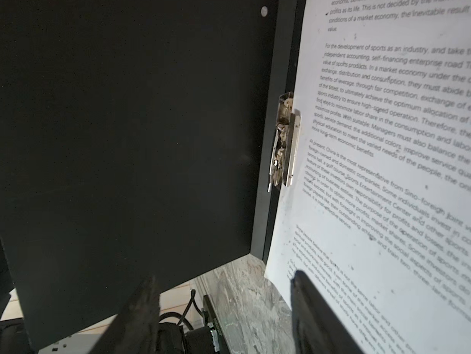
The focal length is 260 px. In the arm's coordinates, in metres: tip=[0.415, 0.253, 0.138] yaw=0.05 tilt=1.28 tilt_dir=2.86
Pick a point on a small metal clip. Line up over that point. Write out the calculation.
Small metal clip: at (284, 142)
Going straight down, the gripper lands at: (440, 233)
Gap right in the picture ≈ -0.139 m
Gap up in the picture ≈ 0.023 m
Picture right, in the arm's axes = (cos(yaw), sin(yaw)) = (cos(0.05), sin(0.05)) = (0.999, 0.050)
Picture up, in the arm's axes = (-sin(yaw), cos(yaw)) = (-0.050, 0.999)
Move = gap right · picture right + gap up · picture up = -0.139 · (0.999, 0.050) + 0.023 · (-0.050, 0.999) = (-0.140, 0.016) m
Target = tip + move = (0.415, 0.253) + (-0.140, 0.016) = (0.275, 0.269) m
Length of the move = √((-0.140)² + 0.016²) = 0.141 m
Lined up already (within 0.02 m)? 0.141 ≥ 0.02, so no
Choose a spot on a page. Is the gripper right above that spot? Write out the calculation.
Page: at (447, 114)
Going straight down, the gripper lands at: (440, 233)
Gap right in the picture ≈ -0.003 m
Gap up in the picture ≈ 0.057 m
Picture right, in the arm's axes = (cos(yaw), sin(yaw)) = (cos(0.05), sin(0.05)) = (0.999, 0.050)
Picture up, in the arm's axes = (-sin(yaw), cos(yaw)) = (-0.050, 0.999)
Move = gap right · picture right + gap up · picture up = -0.003 · (0.999, 0.050) + 0.057 · (-0.050, 0.999) = (-0.006, 0.057) m
Target = tip + move = (0.415, 0.253) + (-0.006, 0.057) = (0.409, 0.310) m
Length of the move = √((-0.006)² + 0.057²) = 0.057 m
Lined up (within 0.02 m)? 0.057 ≥ 0.02, so no
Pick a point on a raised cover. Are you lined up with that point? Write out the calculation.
Raised cover: at (108, 114)
Going straight down, the gripper lands at: (440, 233)
Gap right in the picture ≈ -0.120 m
Gap up in the picture ≈ 0.053 m
Picture right, in the arm's axes = (cos(yaw), sin(yaw)) = (cos(0.05), sin(0.05)) = (0.999, 0.050)
Picture up, in the arm's axes = (-sin(yaw), cos(yaw)) = (-0.050, 0.999)
Move = gap right · picture right + gap up · picture up = -0.120 · (0.999, 0.050) + 0.053 · (-0.050, 0.999) = (-0.123, 0.047) m
Target = tip + move = (0.415, 0.253) + (-0.123, 0.047) = (0.292, 0.300) m
Length of the move = √((-0.123)² + 0.047²) = 0.132 m
Lined up (within 0.02 m)? 0.132 ≥ 0.02, so no
